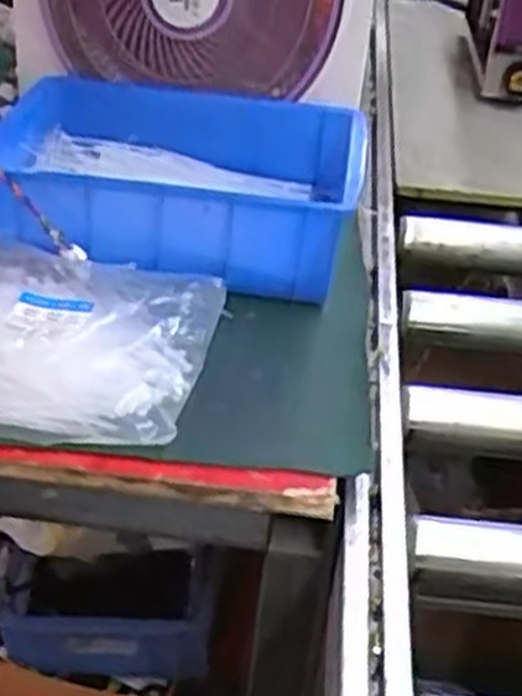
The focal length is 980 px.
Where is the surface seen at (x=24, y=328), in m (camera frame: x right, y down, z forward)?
(-0.162, -0.013, 0.673)

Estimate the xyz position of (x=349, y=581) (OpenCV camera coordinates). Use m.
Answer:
(0.054, 0.142, 0.586)

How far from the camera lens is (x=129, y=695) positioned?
0.88m

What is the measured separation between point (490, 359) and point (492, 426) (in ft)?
0.49

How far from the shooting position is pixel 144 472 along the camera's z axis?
2.027 feet

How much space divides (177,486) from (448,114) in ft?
2.79

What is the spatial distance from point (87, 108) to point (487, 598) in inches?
23.79

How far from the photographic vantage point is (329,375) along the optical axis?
28.45 inches

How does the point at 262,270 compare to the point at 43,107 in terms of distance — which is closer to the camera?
the point at 262,270

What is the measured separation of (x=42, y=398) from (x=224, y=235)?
0.658 feet

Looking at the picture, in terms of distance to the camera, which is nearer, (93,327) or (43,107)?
(93,327)

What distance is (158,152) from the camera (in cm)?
91.1

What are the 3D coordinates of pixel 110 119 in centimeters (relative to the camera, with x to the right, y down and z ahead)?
(-13.8, -20.5, 92.4)

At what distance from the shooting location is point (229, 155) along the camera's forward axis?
924 mm

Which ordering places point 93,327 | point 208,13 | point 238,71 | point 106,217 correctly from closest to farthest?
1. point 93,327
2. point 106,217
3. point 208,13
4. point 238,71

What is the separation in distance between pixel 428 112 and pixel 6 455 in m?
0.89

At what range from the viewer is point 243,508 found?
618mm

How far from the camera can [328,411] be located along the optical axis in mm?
690

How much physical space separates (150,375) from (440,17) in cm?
93.1

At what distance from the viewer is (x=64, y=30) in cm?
93.5

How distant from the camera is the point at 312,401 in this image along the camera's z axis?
696mm

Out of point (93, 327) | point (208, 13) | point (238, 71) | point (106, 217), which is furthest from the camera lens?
point (238, 71)

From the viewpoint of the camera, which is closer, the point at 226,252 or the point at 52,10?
the point at 226,252
